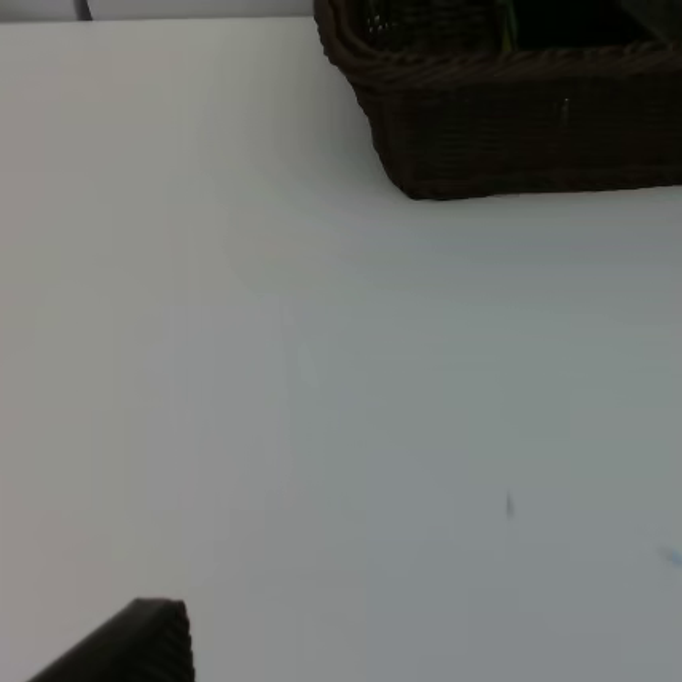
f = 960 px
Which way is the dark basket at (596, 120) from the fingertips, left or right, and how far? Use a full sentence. Measured left/right from the fingertips, the dark basket at (596, 120) sits 5.9 cm to the right.
